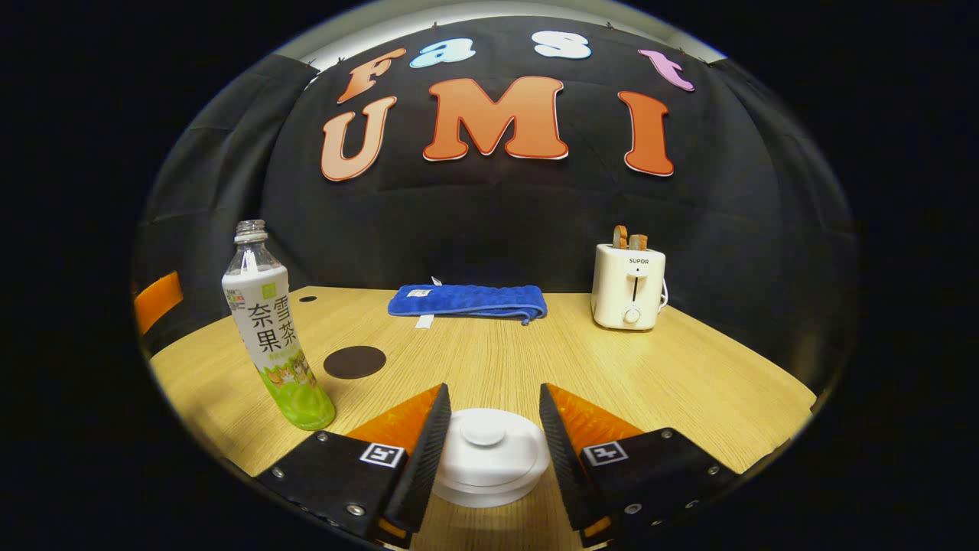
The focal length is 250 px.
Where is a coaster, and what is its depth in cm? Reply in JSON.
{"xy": [352, 362], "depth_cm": 29.0}
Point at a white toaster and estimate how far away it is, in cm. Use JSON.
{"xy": [627, 284], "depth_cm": 39.2}
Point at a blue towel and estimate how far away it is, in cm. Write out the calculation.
Location: (450, 299)
Opposite edges: (388, 304), (545, 305)
Size in the image = sqrt((545 - 388)^2 + (305 - 304)^2) = 157 px
Real size ≈ 35.7 cm
Depth = focal length * real size / size in the image = 250 * 35.7 / 157 = 56.8 cm
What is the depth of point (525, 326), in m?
0.47
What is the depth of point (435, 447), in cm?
8.9
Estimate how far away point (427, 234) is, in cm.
65.5
